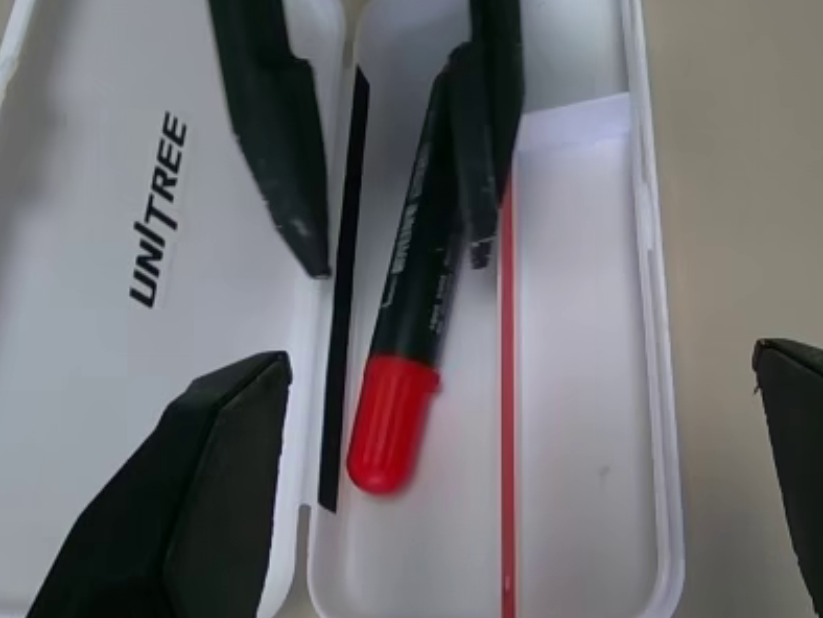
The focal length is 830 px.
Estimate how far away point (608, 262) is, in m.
0.214
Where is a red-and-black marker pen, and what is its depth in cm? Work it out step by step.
Position in the image: (404, 378)
Endpoints: (386, 276), (451, 291)
Size in pixels = √((451 − 386)² + (291 − 276)²) = 67 px
Actual size ≈ 1.8 cm
Distance = focal length × actual size / size in pixels = 830 × 1.8 / 67 = 22.3 cm
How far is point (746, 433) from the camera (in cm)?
19.1
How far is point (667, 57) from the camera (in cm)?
23.9
